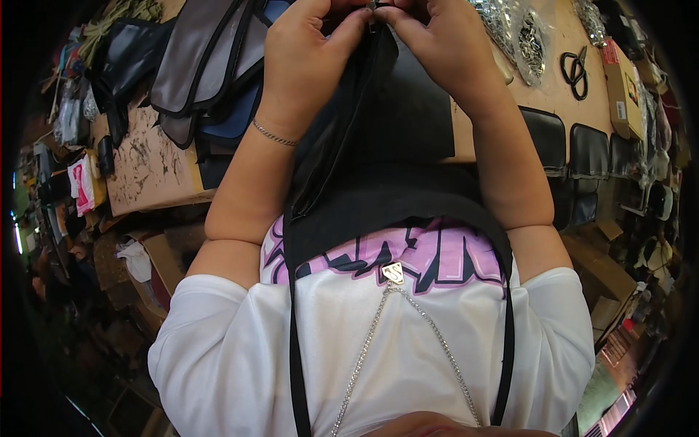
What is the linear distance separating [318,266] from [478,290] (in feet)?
0.429

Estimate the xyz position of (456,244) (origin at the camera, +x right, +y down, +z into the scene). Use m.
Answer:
(0.086, 0.024, 0.176)

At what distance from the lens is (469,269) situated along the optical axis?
16.8 centimetres

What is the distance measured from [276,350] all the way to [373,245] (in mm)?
111

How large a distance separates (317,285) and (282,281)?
3.8 cm

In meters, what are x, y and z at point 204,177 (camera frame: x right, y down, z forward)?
(-0.255, -0.065, 0.312)

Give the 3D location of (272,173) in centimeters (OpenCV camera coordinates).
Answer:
(-8.1, -4.1, 20.4)

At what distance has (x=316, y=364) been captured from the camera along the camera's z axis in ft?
0.412

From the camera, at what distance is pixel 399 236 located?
17.8 cm

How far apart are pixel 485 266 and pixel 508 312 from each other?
49 millimetres

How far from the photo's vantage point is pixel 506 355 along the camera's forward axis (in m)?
0.123

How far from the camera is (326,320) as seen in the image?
147 millimetres

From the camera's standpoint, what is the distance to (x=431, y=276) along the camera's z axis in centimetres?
17.4

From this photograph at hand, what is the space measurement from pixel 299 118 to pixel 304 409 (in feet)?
0.721

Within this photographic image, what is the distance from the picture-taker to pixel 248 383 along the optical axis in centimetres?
10.7

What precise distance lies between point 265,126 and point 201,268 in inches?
5.90

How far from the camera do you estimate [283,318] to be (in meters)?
0.153

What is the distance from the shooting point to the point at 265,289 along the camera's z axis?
0.156m
